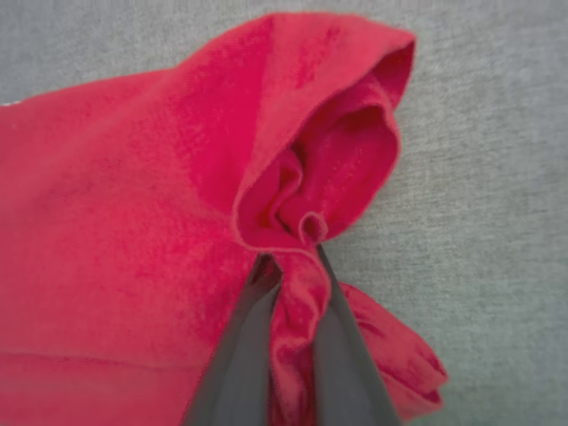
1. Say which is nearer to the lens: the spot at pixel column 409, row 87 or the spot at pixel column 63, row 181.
the spot at pixel column 409, row 87
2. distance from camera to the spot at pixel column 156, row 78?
99 mm
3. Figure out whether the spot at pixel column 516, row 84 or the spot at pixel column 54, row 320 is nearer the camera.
the spot at pixel column 516, row 84
